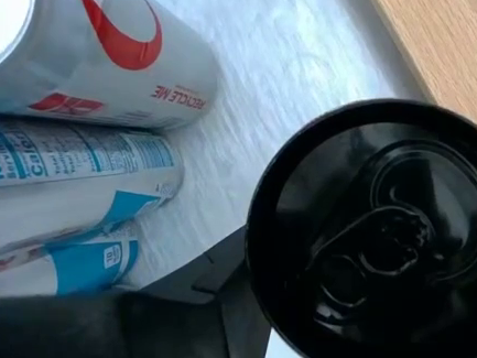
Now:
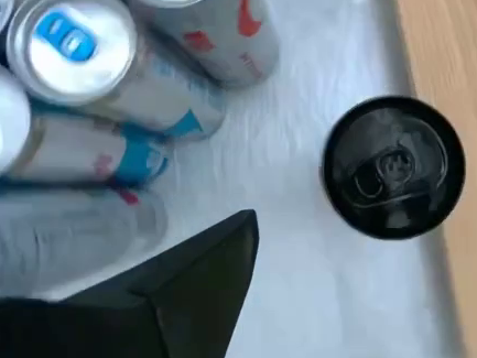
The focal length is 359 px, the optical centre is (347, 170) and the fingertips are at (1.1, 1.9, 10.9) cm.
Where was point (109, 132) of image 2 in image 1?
[21, 264]
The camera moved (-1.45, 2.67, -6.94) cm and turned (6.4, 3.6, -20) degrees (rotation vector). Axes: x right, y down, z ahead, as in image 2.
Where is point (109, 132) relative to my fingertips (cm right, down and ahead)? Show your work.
Same point in image 1: (21, 264)
Lens distortion: small
Corrected for the turn = (21, 264) rotated by (-6.4, -3.6, 20) degrees = (-50, 182)
Disparity in x = -50 - 109 = -159 px
Pixels from centre = -50 - 347 = -397 px
Depth = (focal length * move right - pixels from centre * move ahead) / disparity = (359 * (-1.45) - (-397) * (-6.94)) / (-159) = (-520.55 - 2755.18) / (-159) = -3275.73 / (-159) = 20.6 cm
Right of the camera = (x - centre x) * depth / focal length = (109 - 347) * 20.6 / 359 = -13.7 cm
Down from the camera = (y - centre y) * depth / focal length = (132 - 170) * 20.6 / 359 = -2.2 cm
Offset = (right, down, depth) - fingertips = (-13.7, -2.2, 20.6) - (1.1, 1.9, 10.9) = (-14.8, -4.1, 9.7) cm
Would the fingertips close on that exact spot? no
